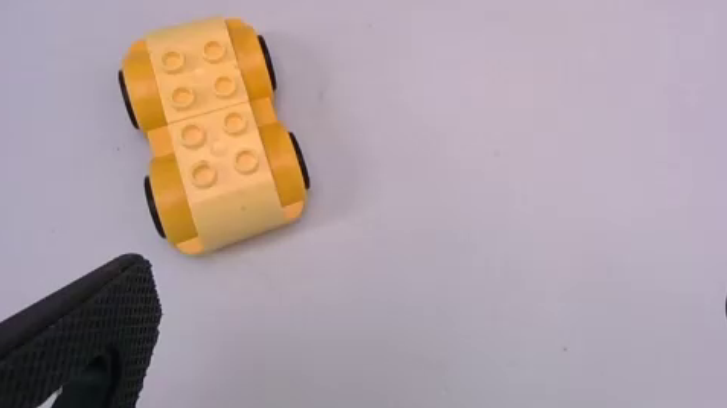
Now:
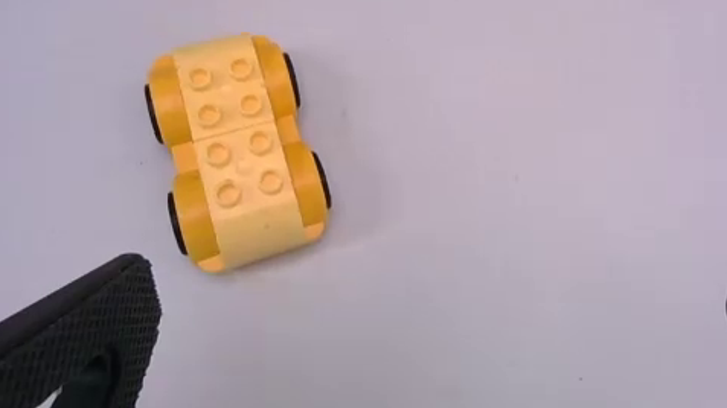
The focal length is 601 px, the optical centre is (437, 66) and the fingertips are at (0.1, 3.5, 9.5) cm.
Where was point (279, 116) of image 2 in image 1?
[254, 97]
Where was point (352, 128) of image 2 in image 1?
[330, 109]
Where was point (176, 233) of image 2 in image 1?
[153, 217]
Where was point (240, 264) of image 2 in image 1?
[218, 245]
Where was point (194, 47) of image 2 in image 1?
[166, 31]
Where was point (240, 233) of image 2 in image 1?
[217, 215]
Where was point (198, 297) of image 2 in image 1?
[182, 282]
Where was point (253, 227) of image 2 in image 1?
[230, 209]
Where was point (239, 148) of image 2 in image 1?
[213, 128]
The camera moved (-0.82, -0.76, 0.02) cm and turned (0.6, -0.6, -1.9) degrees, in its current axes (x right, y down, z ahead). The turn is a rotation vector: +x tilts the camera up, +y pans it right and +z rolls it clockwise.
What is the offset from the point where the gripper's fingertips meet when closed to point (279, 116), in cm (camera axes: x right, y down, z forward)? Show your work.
Same point in image 1: (254, 97)
Lens distortion: small
With the camera's turn undone = (254, 97) rotated by (-0.6, 0.6, 1.9) degrees = (260, 97)
Disparity in x = 260 − 279 = -19 px
Pixels from centre = 260 − 437 = -177 px
Depth = (focal length × move right − pixels from centre × move ahead) ÷ disparity = (601 × (-0.82) − (-177) × 0.02) ÷ (-19) = (-492.82 − (-3.54)) ÷ (-19) = -489.28 ÷ (-19) = 25.8 cm
Right of the camera = (x − centre x) × depth ÷ focal length = (279 − 437) × 25.8 ÷ 601 = -6.8 cm
Down from the camera = (y − centre y) × depth ÷ focal length = (116 − 66) × 25.8 ÷ 601 = 2.1 cm
From the fingertips = (right, down, depth) − fingertips = (-6.8, 2.1, 25.8) − (0.1, 3.5, 9.5) = (-6.9, -1.4, 16.3) cm
Between the fingers? no
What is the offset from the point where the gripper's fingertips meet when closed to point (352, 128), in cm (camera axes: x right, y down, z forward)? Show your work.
Same point in image 1: (330, 109)
Lens distortion: small
With the camera's turn undone = (330, 109) rotated by (-0.6, 0.6, 1.9) degrees = (335, 112)
Disparity in x = 335 − 352 = -17 px
Pixels from centre = 335 − 437 = -102 px
Depth = (focal length × move right − pixels from centre × move ahead) ÷ disparity = (601 × (-0.82) − (-102) × 0.02) ÷ (-17) = (-492.82 − (-2.04)) ÷ (-17) = -490.78 ÷ (-17) = 28.9 cm
Right of the camera = (x − centre x) × depth ÷ focal length = (352 − 437) × 28.9 ÷ 601 = -4.1 cm
Down from the camera = (y − centre y) × depth ÷ focal length = (128 − 66) × 28.9 ÷ 601 = 3.0 cm
From the fingertips = (right, down, depth) − fingertips = (-4.1, 3.0, 28.9) − (0.1, 3.5, 9.5) = (-4.2, -0.5, 19.4) cm
Between the fingers? no
